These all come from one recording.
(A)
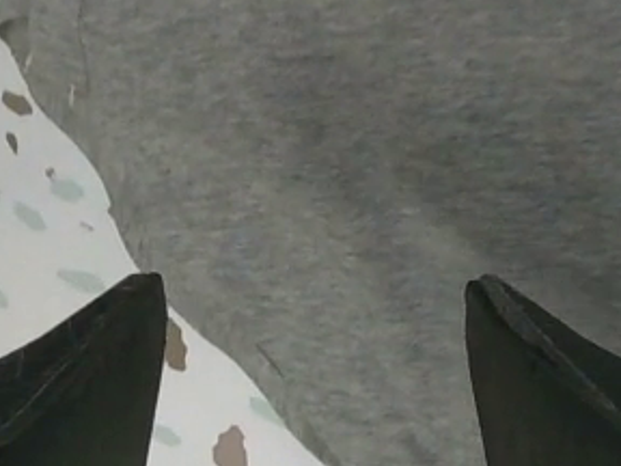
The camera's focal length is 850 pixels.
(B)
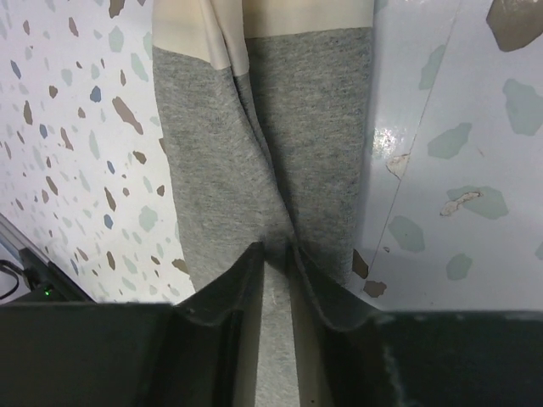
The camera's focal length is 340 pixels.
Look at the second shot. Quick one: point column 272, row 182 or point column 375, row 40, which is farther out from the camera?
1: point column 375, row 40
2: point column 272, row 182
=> 2
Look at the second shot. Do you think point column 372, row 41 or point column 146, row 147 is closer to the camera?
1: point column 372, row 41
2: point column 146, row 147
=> 1
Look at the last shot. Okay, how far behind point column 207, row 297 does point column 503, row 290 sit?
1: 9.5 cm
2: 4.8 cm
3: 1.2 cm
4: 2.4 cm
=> 4
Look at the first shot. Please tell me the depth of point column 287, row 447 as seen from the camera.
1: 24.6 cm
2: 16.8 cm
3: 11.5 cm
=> 1
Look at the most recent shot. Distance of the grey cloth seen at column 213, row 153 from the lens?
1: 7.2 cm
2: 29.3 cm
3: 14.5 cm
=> 3
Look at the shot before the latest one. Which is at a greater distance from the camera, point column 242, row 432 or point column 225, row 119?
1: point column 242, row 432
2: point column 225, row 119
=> 1
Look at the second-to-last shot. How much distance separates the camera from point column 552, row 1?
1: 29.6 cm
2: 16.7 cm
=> 2
